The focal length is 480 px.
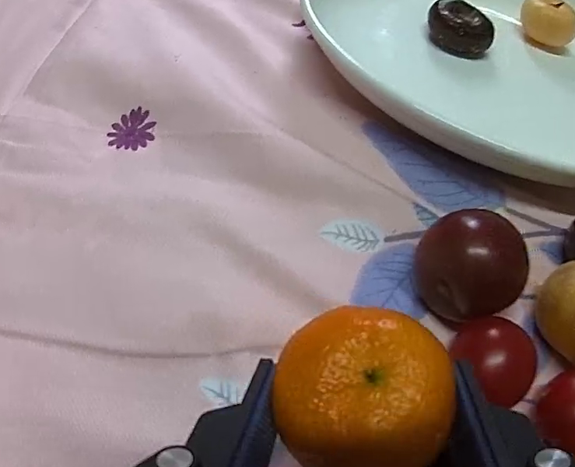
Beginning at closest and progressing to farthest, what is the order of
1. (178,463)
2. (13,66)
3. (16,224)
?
(178,463) → (16,224) → (13,66)

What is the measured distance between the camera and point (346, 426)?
9.2 centimetres

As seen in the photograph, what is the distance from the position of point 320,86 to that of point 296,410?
180mm

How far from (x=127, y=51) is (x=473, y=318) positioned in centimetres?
23.0

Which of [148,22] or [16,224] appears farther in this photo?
[148,22]

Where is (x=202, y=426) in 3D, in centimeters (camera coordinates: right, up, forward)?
(-1.9, -4.0, 9.5)

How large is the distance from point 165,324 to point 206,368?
22 millimetres

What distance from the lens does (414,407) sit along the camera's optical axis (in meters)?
0.09

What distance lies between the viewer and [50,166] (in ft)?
0.66

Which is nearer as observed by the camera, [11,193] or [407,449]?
[407,449]

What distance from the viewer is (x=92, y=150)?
8.26 inches

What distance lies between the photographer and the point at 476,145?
178mm

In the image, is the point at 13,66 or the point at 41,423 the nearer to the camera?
the point at 41,423

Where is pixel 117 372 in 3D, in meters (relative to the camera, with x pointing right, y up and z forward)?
(-0.058, -0.045, 0.148)

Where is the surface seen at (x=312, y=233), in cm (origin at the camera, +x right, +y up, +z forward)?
(0.9, 0.0, 18.2)

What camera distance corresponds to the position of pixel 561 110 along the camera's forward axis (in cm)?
23.8

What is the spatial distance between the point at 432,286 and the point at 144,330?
3.86 inches

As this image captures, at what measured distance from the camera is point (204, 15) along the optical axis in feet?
0.93

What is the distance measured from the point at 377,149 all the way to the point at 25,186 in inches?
6.39

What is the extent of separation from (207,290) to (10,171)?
0.395ft

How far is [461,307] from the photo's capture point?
145 millimetres

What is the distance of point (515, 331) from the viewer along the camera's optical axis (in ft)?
0.44

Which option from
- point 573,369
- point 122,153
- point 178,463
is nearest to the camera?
point 178,463
